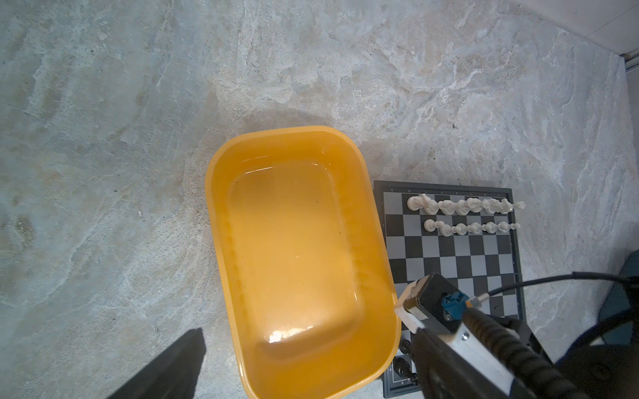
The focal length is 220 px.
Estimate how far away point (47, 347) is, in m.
0.208
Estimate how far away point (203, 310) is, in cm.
24.5
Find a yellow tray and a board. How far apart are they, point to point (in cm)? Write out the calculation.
Yellow tray: pixel (300, 248), depth ≈ 27.9 cm
Board: pixel (476, 261), depth ≈ 32.4 cm
Gap in the image plane ≈ 25.6 cm
Depth gap = 32.4 - 27.9 = 4.5 cm
Straight-line distance = √(gap in the image plane² + depth gap²) = √(25.6² + 4.5²) = 26.0 cm
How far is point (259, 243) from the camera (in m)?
0.265
